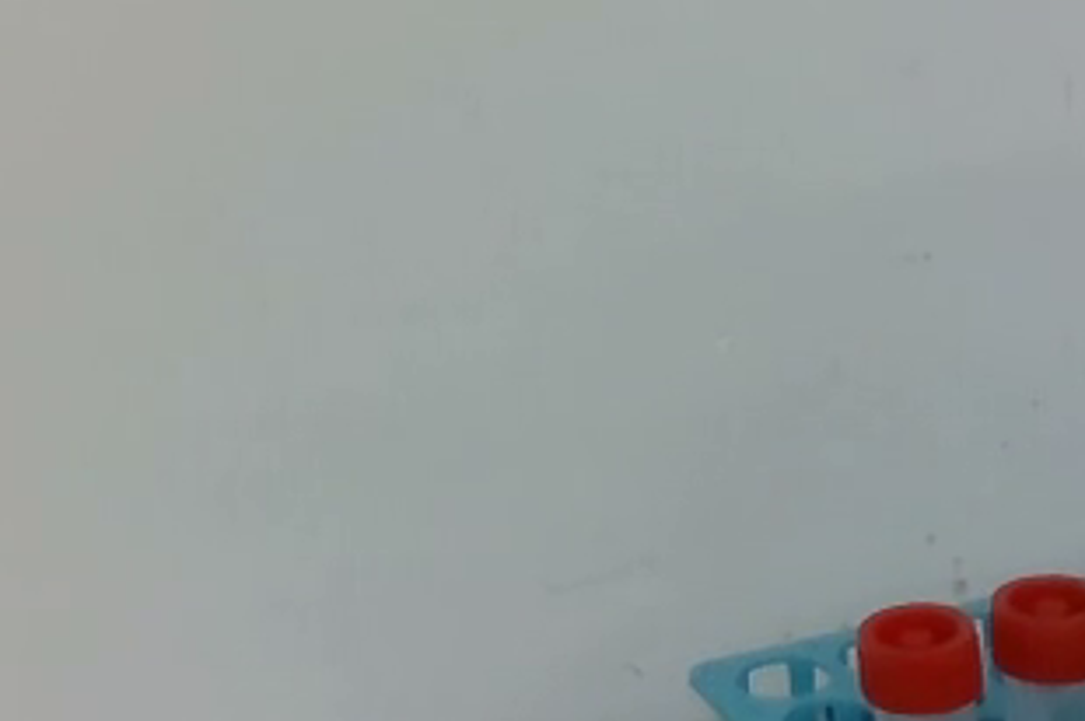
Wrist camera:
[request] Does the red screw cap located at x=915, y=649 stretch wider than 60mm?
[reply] no
